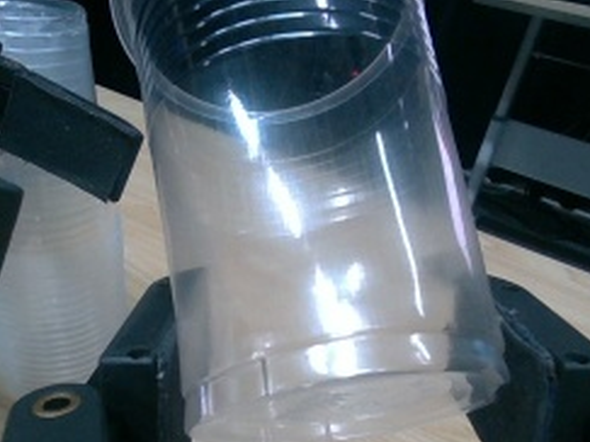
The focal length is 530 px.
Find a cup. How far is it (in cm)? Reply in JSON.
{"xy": [341, 346], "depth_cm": 6.3}
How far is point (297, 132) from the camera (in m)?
0.071
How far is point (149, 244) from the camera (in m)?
0.407
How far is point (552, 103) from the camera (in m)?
1.584
